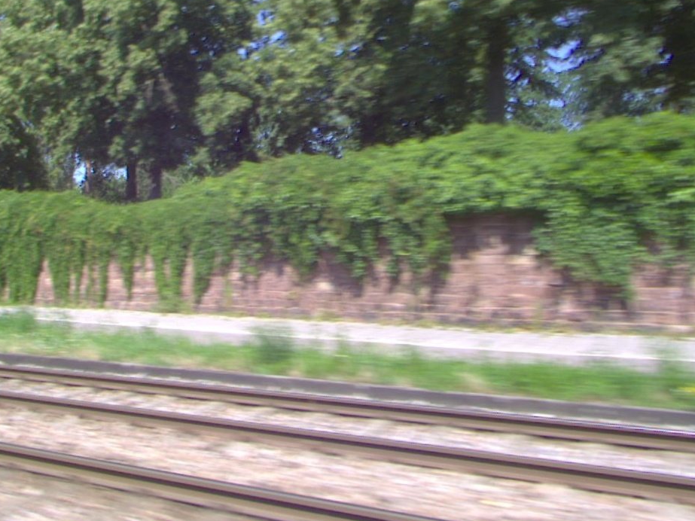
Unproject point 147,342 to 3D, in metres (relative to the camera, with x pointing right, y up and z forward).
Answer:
(-2.91, -1.15, 10.48)

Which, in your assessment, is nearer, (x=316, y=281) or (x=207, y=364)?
(x=207, y=364)

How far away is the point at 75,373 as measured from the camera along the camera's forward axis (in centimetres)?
914

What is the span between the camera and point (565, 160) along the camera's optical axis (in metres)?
12.6

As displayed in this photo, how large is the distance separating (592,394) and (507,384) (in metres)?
0.81

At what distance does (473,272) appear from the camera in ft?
43.5

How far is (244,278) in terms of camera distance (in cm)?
1615

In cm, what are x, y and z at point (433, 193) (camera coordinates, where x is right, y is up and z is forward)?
(149, 114, 1348)

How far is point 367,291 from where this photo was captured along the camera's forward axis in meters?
14.6

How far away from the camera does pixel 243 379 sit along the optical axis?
29.4 ft

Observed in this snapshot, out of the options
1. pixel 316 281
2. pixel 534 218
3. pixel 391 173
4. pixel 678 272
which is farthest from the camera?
pixel 316 281

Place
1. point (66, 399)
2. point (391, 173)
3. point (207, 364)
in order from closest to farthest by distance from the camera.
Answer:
1. point (66, 399)
2. point (207, 364)
3. point (391, 173)

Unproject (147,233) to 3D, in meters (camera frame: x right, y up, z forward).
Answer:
(-4.82, 0.62, 17.39)

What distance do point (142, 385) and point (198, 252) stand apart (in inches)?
318

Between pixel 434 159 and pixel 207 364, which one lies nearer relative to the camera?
pixel 207 364

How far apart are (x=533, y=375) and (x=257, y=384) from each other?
124 inches

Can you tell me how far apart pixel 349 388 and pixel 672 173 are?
654 cm

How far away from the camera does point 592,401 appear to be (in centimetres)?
758

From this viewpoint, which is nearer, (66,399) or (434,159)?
(66,399)

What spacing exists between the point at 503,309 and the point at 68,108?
786 inches

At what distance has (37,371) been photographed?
9429 mm

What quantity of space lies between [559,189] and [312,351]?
17.8 ft

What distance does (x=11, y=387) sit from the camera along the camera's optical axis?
8.86 m
